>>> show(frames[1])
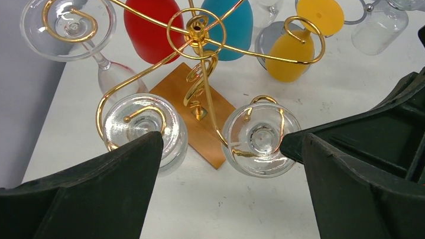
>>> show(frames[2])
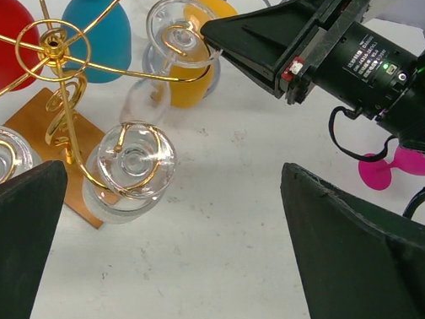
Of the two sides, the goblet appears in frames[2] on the left.
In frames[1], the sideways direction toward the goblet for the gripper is left.
